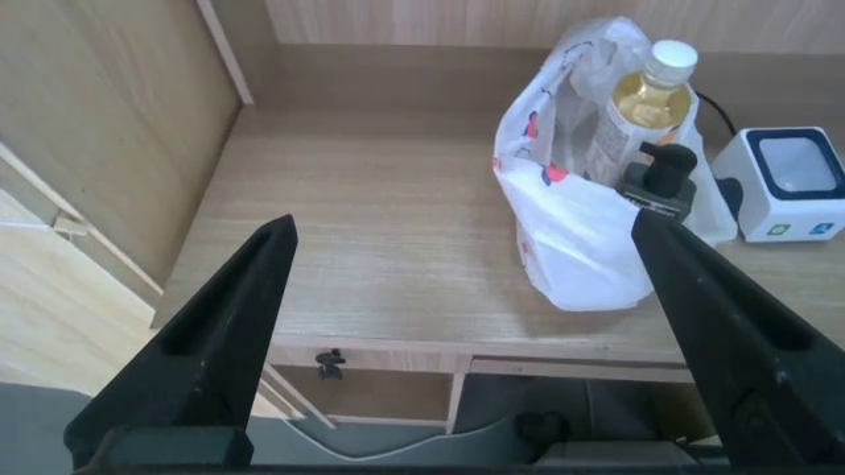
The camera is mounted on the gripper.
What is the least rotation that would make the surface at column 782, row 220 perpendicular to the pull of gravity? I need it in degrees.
77 deg
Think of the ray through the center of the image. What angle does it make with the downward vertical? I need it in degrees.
34 deg
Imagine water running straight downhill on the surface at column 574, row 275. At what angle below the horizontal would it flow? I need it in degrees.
40 deg
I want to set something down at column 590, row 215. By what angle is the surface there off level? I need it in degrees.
58 deg
